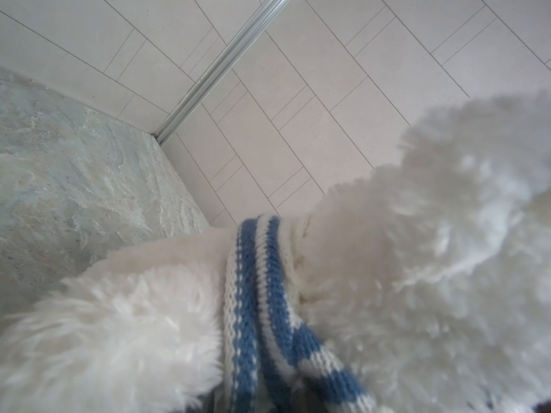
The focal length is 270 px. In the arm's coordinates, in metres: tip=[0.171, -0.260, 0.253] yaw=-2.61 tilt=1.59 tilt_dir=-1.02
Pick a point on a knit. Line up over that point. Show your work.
Knit: pixel (274, 351)
Where the gripper would land: (249, 391)
Offset right in the picture: about -0.015 m (as if seen from straight overhead; perspective puts the point's pixel right of the landing spot)
Offset up in the picture: about -0.008 m (as if seen from straight overhead; perspective puts the point's pixel above the landing spot)
Picture right, in the arm's axes = (cos(yaw), sin(yaw)) = (cos(-2.61), sin(-2.61)) = (-0.862, -0.507)
Picture up, in the arm's axes = (-sin(yaw), cos(yaw)) = (0.507, -0.862)
Move = offset right * picture right + offset up * picture up = -0.015 * (-0.862, -0.507) + (-0.008) * (0.507, -0.862) = (0.009, 0.015) m
New position = tip + move = (0.171, -0.260) + (0.009, 0.015) = (0.180, -0.245) m
Length of the move = sqrt(0.009^2 + 0.015^2) = 0.017 m
Lined up to begin with (within 0.02 m)? 0.017 < 0.02, so yes
